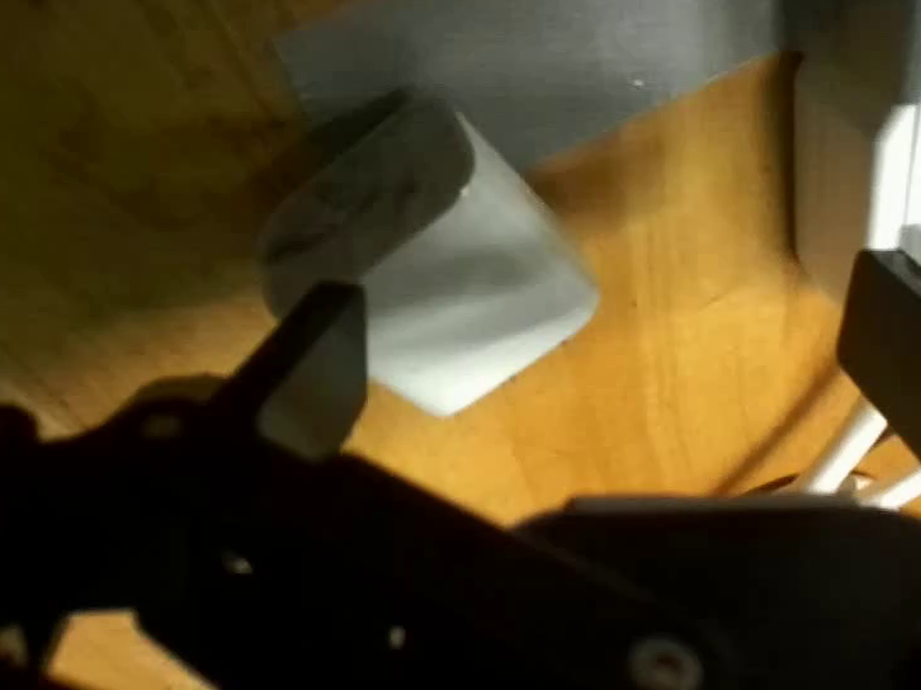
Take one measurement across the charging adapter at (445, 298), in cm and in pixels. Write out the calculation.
True span ~ 4.9 cm
Edge pixels: (325, 167), (515, 374)
Span in pixels = sqrt((515 - 325)**2 + (374 - 167)**2) = 281 px
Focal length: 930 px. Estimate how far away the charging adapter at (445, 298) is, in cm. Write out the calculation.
Depth = focal length * true span / span in pixels = 930 * 4.9 / 281 = 16.2 cm
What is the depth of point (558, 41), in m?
0.163
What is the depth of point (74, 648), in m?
0.075
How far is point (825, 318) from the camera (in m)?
0.245
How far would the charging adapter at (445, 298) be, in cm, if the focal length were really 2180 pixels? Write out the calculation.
Depth = focal length * true span / span in pixels = 2180 * 4.9 / 281 = 38.0 cm
